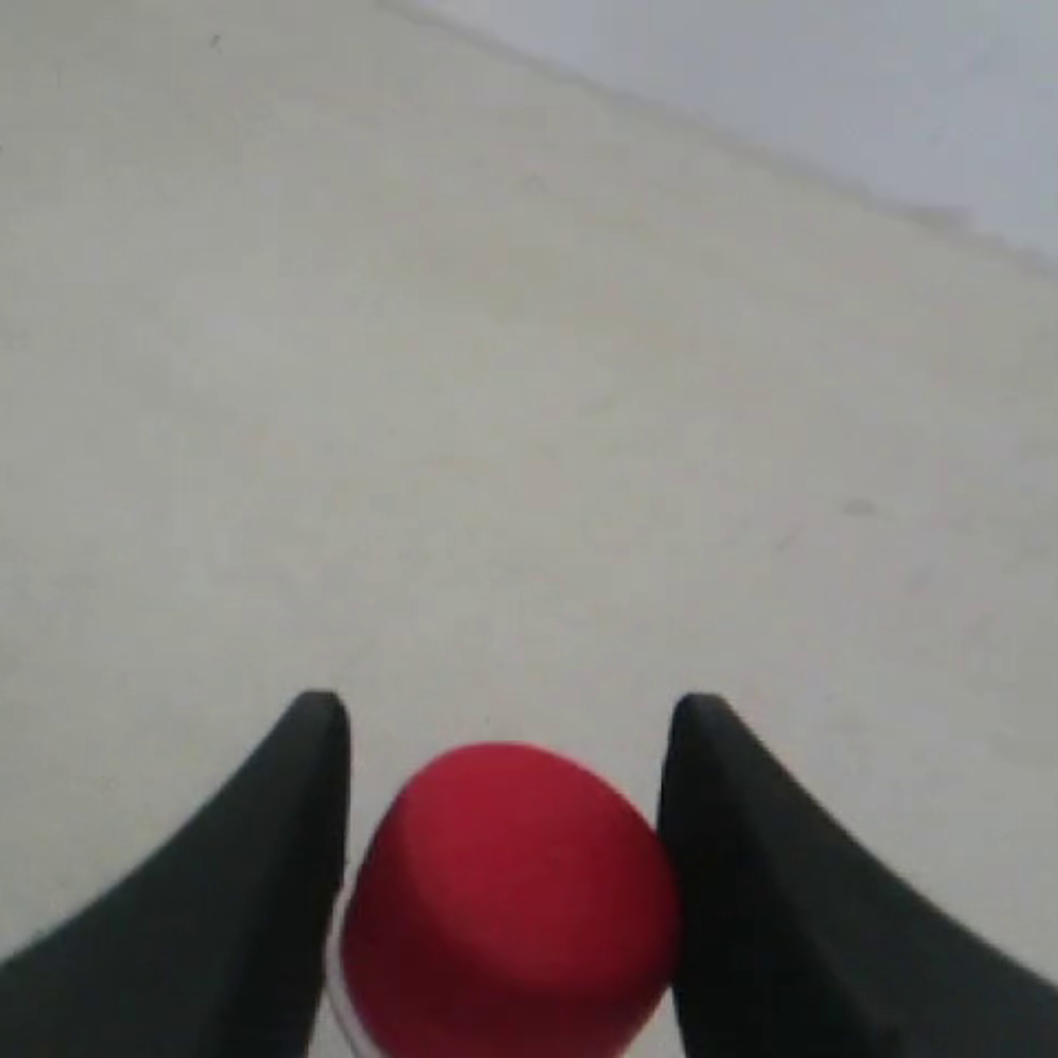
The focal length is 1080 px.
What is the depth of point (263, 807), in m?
0.090
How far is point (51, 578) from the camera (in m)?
0.345
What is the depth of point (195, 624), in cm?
33.8
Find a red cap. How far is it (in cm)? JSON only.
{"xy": [508, 893], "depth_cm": 9.8}
